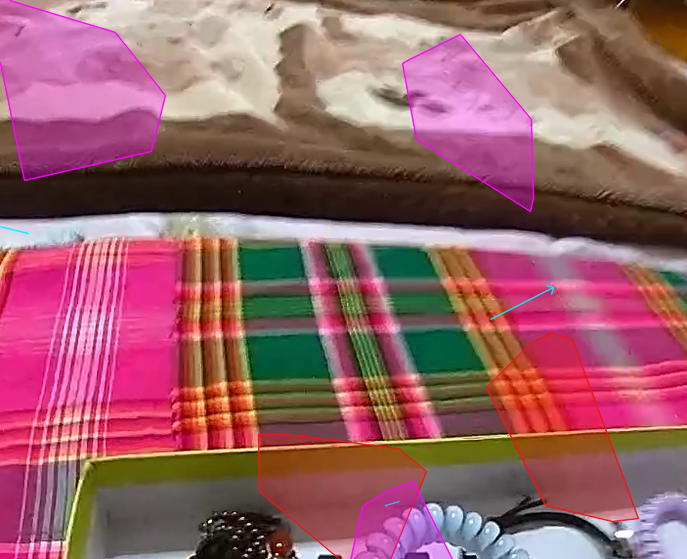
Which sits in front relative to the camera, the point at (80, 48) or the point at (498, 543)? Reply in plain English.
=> Between the point at (80, 48) and the point at (498, 543), the one closer to the camera is the point at (498, 543).
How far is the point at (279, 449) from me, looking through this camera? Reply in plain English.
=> The distance from the camera to the point at (279, 449) is 19cm.
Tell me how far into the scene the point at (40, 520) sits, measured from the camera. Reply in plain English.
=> Along the camera's viewing axis, the point at (40, 520) is 18cm out.
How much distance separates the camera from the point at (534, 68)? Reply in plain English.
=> Along the camera's viewing axis, the point at (534, 68) is 128cm out.
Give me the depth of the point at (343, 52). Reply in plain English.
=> From the look of it, the point at (343, 52) is 107cm from the camera.
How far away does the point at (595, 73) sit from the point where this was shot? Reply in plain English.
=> The scene depth at the point at (595, 73) is 132cm.
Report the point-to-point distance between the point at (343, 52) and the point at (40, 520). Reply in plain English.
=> The vector from the point at (343, 52) to the point at (40, 520) has a length of 103cm.
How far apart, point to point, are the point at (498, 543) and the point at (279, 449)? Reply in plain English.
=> From the point at (498, 543) to the point at (279, 449) it is 8cm.
